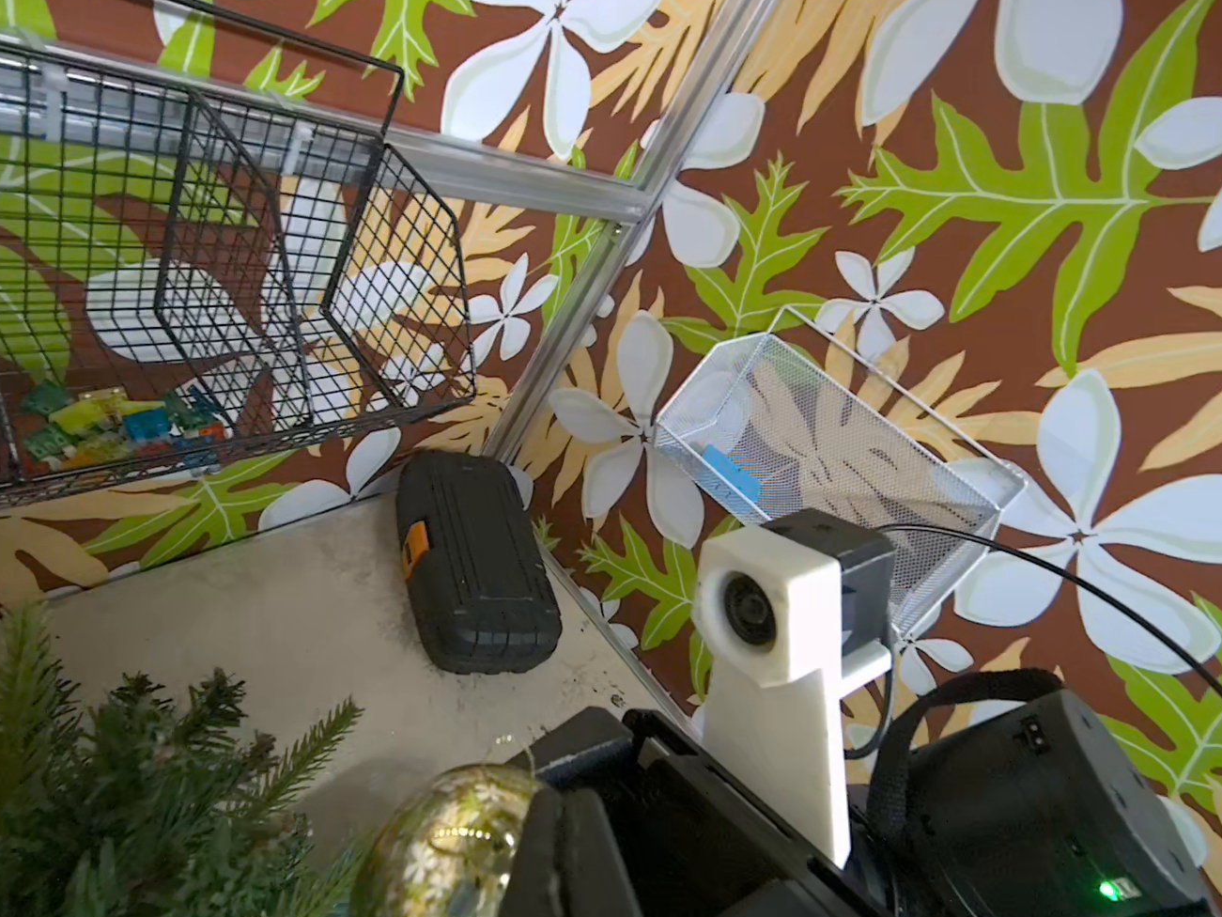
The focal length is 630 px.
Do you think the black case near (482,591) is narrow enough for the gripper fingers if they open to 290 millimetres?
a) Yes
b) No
a)
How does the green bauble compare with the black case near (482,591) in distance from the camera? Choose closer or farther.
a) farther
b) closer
b)
